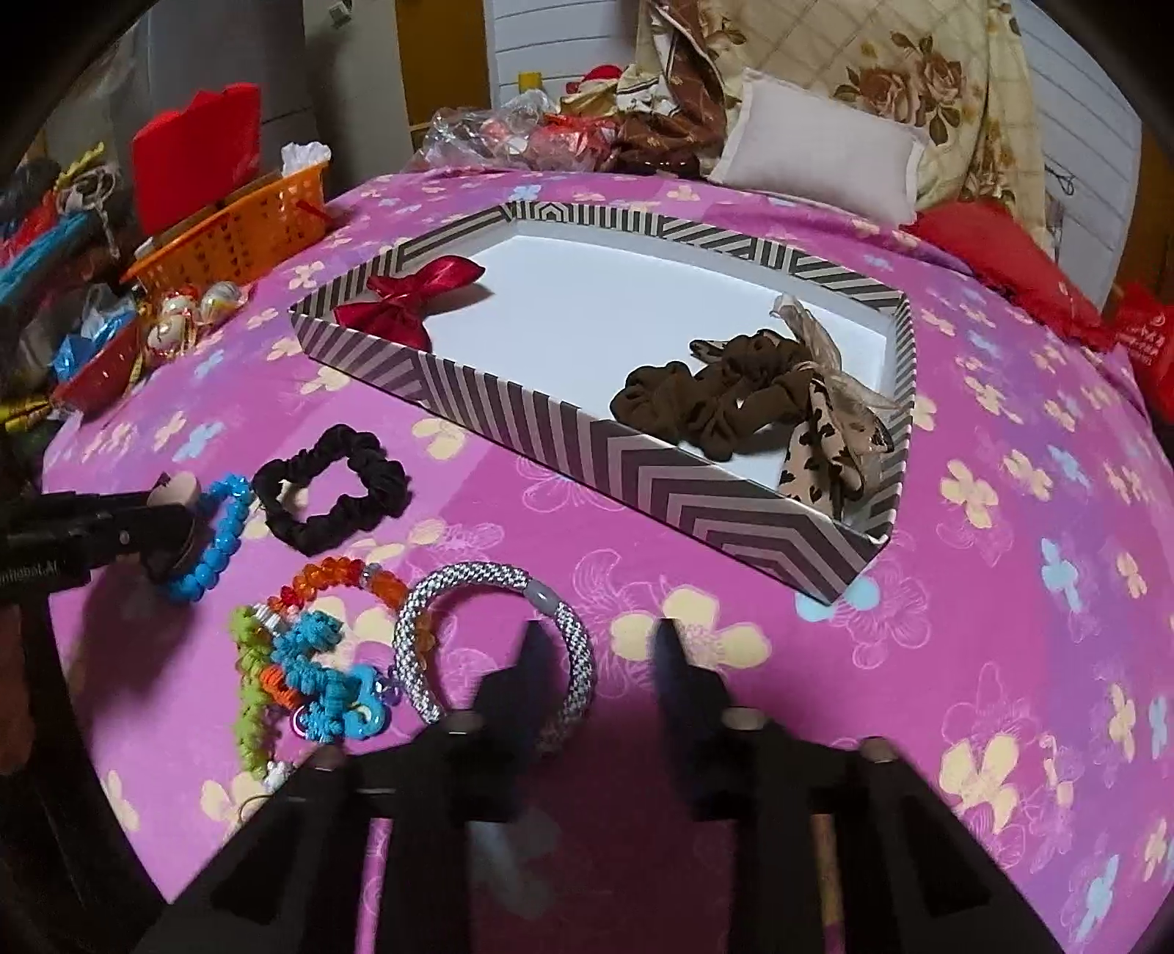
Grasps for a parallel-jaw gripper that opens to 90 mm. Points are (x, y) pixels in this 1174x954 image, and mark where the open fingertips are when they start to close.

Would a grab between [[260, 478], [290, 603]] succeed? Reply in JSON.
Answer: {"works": false, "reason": "slips"}

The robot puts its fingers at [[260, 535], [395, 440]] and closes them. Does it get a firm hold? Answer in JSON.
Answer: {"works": true}

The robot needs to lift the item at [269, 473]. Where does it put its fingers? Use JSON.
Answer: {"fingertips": [[257, 550], [401, 432]]}

